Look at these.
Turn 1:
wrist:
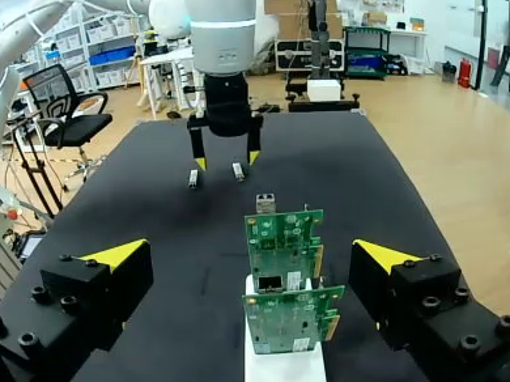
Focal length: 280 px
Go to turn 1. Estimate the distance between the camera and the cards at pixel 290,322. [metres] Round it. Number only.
0.19
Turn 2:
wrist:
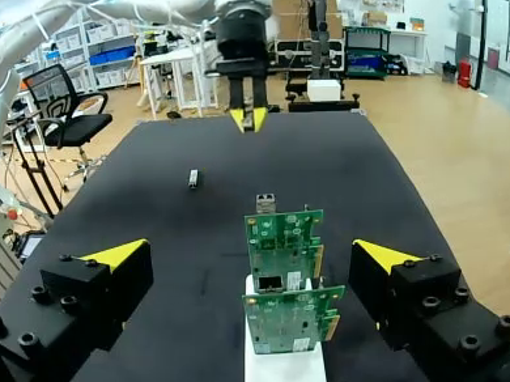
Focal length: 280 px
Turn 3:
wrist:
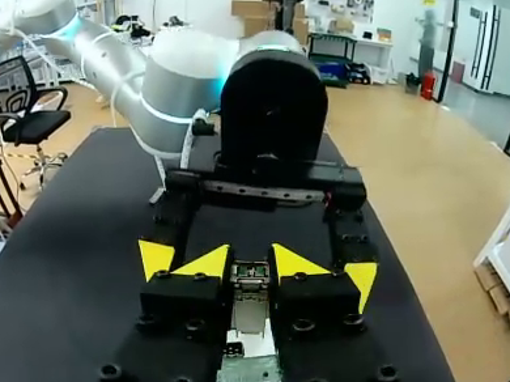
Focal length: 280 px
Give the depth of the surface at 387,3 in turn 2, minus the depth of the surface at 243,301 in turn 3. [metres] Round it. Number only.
3.00
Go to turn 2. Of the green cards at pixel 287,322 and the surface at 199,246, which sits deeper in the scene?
surface at 199,246
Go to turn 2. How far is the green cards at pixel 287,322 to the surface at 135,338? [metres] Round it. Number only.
0.20
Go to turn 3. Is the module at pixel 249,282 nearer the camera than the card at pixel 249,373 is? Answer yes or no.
yes
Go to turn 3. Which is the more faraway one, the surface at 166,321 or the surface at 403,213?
surface at 403,213
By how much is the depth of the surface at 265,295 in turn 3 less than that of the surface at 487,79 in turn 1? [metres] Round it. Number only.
2.75
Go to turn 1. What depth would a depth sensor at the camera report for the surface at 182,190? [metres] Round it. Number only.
0.51
